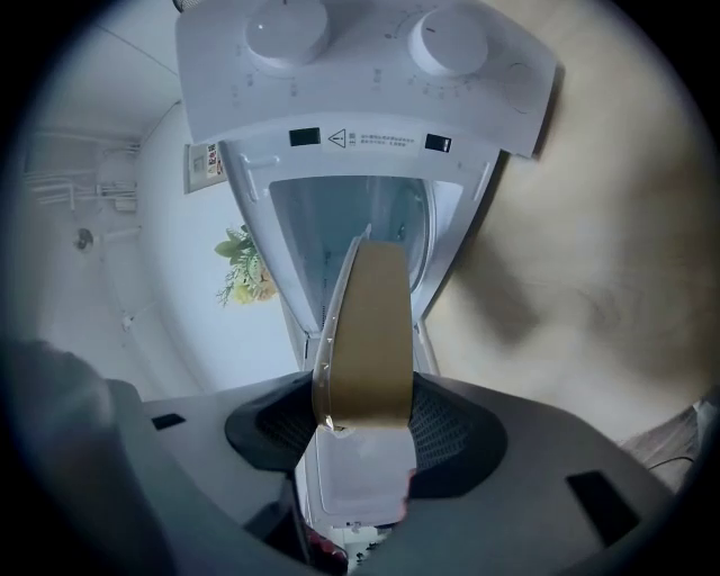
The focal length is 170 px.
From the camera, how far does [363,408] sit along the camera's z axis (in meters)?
0.073

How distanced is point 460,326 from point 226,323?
72.29 inches

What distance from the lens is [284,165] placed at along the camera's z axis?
0.111 metres

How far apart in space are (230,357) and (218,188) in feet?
5.351

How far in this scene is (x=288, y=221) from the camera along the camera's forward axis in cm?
16.7

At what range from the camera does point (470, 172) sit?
0.120m

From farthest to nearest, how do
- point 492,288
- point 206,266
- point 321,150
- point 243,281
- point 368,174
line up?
point 206,266 > point 243,281 > point 492,288 > point 368,174 > point 321,150

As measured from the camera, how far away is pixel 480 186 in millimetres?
130

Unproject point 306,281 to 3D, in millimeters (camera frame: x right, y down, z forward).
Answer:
(-83, -12, 244)

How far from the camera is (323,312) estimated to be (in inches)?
14.28

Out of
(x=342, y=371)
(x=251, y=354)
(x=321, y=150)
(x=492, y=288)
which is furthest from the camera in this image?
(x=251, y=354)

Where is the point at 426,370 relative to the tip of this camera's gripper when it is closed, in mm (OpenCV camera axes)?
(132, 104, 194)

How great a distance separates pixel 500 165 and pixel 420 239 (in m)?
0.144

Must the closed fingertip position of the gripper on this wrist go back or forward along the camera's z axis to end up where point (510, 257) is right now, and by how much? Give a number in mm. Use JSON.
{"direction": "forward", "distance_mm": 33}

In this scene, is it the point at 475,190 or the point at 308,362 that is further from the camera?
the point at 308,362

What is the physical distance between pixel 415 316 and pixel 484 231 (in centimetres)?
20.7

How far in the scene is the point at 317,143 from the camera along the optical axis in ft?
0.332

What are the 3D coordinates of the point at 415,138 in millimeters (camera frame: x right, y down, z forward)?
(40, -114, 100)

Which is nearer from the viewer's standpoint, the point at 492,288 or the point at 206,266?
the point at 492,288

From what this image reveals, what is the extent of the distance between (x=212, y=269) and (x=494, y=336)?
174.6 centimetres

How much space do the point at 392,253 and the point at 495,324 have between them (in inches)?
5.97

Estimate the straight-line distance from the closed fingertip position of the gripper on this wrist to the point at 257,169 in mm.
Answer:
169

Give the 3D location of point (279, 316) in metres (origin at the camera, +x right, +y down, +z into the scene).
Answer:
(-0.721, 0.235, 1.386)

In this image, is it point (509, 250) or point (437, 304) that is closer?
point (509, 250)

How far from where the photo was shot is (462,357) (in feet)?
0.735

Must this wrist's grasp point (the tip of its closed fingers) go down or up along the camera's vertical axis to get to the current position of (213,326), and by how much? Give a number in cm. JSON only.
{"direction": "down", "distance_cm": 31.4}

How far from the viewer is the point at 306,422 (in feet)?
0.256
